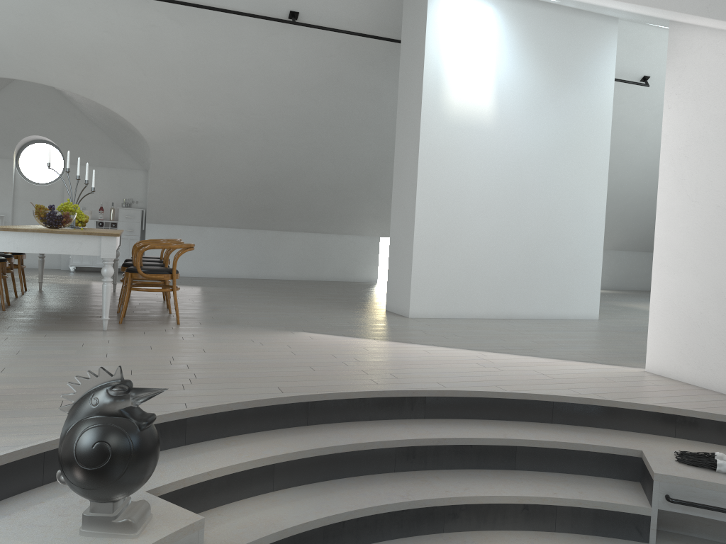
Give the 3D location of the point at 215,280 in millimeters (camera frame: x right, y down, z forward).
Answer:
(-2492, 470, 10647)

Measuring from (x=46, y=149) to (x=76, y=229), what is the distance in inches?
1630

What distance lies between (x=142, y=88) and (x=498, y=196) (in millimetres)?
4962

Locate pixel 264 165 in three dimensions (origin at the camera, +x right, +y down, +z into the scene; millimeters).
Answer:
(-1588, -1421, 10162)

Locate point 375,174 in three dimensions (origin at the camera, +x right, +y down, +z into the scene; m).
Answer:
(0.21, -1.35, 10.80)

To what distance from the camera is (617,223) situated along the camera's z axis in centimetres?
1348

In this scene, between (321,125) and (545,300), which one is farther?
(321,125)

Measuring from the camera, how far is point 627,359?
5.18 metres

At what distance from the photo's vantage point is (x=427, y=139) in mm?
7090

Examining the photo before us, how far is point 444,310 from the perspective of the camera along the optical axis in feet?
23.8

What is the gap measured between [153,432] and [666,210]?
3.91 meters

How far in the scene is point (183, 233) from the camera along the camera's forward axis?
11.1 metres

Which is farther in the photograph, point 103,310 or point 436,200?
point 436,200

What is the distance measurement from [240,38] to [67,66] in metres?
2.23

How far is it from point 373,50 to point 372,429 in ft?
20.8

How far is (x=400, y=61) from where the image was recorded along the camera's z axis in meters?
7.66

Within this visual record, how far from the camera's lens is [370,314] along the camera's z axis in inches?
283

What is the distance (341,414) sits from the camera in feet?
11.7

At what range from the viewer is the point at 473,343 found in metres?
5.56

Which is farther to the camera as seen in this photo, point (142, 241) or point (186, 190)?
point (186, 190)

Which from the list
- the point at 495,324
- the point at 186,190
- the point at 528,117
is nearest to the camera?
the point at 495,324

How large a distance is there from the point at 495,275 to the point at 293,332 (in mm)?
2935

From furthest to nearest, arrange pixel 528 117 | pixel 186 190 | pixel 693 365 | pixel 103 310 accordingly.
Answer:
pixel 186 190 → pixel 528 117 → pixel 103 310 → pixel 693 365
